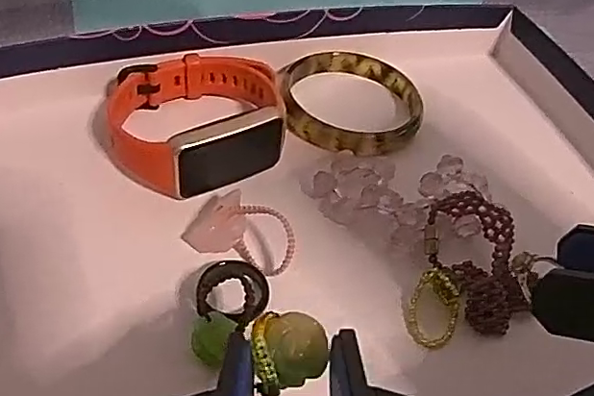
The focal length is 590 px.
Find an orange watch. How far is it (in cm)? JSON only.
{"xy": [205, 158], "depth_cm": 19.6}
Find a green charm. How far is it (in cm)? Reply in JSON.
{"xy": [295, 340], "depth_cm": 12.3}
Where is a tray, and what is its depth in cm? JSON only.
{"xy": [12, 288], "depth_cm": 17.2}
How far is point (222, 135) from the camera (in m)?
0.19
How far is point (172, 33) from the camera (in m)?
0.23
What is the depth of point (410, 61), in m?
0.28
